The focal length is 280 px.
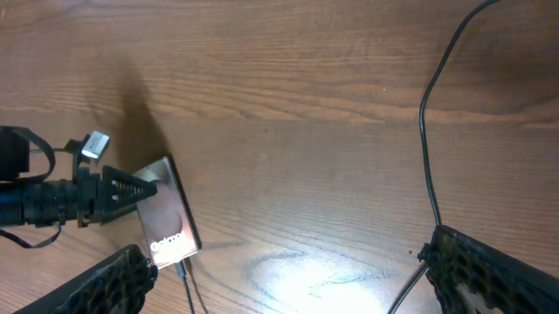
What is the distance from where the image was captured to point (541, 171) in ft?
0.961

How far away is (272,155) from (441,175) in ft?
0.699

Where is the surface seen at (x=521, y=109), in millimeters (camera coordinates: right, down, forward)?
(265, -50, 305)

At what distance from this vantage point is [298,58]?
409 mm

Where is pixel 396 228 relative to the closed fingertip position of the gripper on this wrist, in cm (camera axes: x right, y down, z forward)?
(14.3, 5.3, 24.3)

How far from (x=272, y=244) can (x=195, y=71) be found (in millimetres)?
308

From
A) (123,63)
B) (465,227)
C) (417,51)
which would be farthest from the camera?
(123,63)

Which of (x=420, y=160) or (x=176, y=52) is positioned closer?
(x=420, y=160)

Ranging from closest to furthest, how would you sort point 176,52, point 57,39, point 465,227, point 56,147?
point 465,227 → point 176,52 → point 56,147 → point 57,39

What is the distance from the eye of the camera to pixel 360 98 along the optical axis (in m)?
0.370

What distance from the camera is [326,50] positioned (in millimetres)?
395

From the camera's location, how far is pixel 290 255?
1.250ft

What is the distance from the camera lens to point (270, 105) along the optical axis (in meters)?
0.417

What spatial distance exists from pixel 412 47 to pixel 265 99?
207 mm

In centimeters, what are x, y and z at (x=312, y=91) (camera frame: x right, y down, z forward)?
(4.9, -9.0, 39.6)

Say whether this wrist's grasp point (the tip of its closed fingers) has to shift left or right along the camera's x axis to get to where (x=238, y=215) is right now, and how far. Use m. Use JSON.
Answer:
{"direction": "left", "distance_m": 0.057}

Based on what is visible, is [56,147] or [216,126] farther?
[56,147]

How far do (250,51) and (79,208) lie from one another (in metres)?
0.320

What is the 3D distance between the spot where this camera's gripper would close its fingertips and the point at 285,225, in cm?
30.0

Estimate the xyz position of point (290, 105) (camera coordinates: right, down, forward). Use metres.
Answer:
(0.019, -0.072, 0.405)

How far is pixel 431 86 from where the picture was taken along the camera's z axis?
1.116ft

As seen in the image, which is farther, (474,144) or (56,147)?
(56,147)

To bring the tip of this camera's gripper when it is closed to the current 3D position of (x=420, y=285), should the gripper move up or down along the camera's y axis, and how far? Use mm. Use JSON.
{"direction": "down", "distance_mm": 114}

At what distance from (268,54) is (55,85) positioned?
50.6cm

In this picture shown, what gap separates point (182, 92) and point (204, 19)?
0.131 metres

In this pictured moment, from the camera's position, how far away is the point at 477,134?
31.8 centimetres

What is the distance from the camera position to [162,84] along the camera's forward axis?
1.634ft
